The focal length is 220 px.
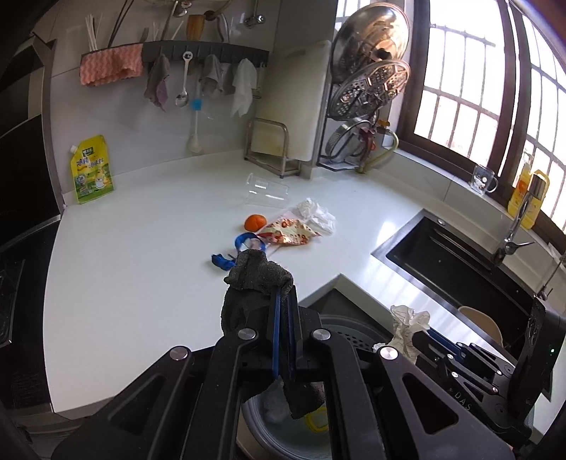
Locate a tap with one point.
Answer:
(517, 226)

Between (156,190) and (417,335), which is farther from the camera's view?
(156,190)

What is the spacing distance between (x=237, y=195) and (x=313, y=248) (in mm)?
250

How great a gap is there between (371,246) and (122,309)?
0.456 meters

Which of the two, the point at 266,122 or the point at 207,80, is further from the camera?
the point at 266,122

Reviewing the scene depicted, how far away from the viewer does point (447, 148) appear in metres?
0.671

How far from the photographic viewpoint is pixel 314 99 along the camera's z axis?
0.508 meters

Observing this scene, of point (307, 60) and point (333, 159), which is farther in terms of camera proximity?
point (333, 159)

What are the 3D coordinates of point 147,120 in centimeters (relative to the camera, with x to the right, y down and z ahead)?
(-40.0, -34.3, 48.1)

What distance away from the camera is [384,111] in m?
0.682

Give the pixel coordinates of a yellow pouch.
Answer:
(91, 170)

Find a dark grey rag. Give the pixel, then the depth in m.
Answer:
(258, 283), 0.127 m

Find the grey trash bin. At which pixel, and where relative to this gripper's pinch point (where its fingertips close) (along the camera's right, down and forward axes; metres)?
(354,331), offset (0.129, 0.136, 0.222)

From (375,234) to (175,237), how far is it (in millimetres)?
421

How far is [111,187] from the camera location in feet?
1.566

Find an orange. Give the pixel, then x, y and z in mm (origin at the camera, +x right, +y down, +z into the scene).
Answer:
(255, 222), at (-52, -27, 402)

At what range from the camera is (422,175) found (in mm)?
678

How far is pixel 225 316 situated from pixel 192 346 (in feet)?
0.423

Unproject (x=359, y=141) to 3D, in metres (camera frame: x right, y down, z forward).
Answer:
(0.246, -0.308, 0.622)

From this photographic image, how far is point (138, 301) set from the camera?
0.244 meters

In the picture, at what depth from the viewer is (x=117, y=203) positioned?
0.439 m

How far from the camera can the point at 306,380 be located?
6.7cm
